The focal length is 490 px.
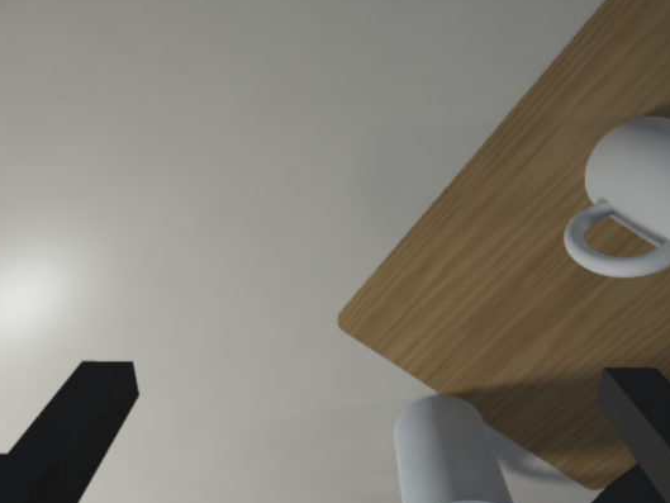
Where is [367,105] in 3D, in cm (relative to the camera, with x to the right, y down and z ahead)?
(2.0, -8.9, 30.3)

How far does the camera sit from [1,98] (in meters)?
0.305

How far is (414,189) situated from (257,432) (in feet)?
0.778

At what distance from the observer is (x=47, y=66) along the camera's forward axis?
29.7 centimetres

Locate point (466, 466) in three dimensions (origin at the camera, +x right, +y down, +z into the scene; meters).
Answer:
(0.085, 0.140, 0.318)

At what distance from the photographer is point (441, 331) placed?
36.1 cm

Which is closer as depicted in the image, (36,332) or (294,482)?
(36,332)

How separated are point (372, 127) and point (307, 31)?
0.222 ft

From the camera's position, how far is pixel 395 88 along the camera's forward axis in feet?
0.980

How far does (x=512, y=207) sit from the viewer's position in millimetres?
324

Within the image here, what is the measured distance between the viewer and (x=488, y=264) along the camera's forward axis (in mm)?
340

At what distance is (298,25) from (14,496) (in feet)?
0.894

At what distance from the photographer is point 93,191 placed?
1.073ft

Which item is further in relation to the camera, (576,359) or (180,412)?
(180,412)

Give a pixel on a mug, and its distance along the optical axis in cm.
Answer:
(663, 199), 23.8 cm

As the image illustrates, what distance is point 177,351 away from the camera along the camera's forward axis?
37.4 centimetres

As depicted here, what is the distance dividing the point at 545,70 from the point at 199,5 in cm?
20.5

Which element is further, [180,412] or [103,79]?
[180,412]
